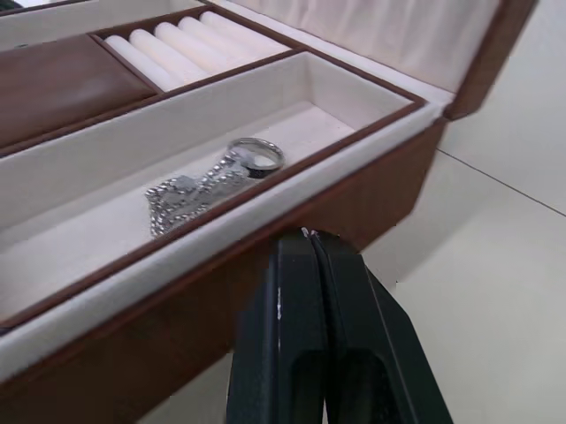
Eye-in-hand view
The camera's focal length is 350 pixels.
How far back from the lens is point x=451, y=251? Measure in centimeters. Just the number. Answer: 14.9
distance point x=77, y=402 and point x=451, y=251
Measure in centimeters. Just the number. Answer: 14.2
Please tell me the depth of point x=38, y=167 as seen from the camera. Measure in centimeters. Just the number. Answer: 10.8
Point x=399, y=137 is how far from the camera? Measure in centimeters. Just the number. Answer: 12.1
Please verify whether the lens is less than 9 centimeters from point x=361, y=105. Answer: Nope
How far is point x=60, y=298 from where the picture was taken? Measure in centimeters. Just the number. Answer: 7.0
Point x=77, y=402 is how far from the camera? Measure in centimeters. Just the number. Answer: 7.9
